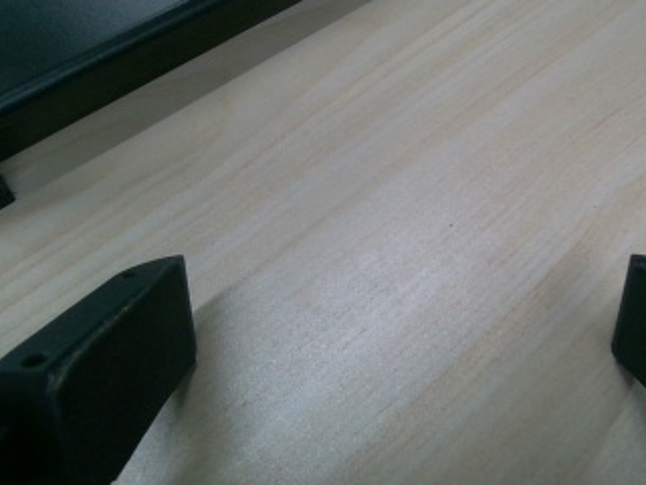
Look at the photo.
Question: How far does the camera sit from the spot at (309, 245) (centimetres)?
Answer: Approximately 13.0 cm.

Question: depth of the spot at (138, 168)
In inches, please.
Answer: Approximately 5.8 in.

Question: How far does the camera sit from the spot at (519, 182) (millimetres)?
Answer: Approximately 131 mm.

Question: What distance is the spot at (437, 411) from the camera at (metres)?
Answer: Approximately 0.110 m.

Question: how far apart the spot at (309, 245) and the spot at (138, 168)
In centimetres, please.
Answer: Approximately 6.3 cm.

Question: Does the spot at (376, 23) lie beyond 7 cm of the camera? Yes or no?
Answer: Yes.

